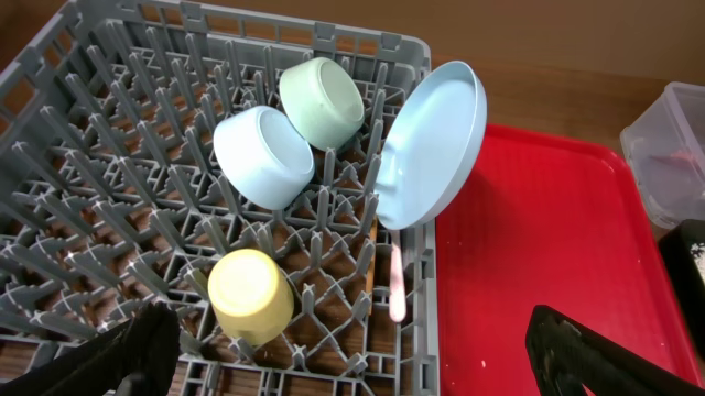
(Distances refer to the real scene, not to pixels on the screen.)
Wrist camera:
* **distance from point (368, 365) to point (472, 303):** 14.4 cm
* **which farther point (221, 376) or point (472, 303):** Point (472, 303)
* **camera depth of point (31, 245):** 39.5 cm
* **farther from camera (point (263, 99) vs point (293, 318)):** Point (263, 99)
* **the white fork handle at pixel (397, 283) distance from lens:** 39.4 cm
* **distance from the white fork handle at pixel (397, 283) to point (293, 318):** 11.7 cm
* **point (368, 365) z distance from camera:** 36.6 cm
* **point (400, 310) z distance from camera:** 38.0 cm
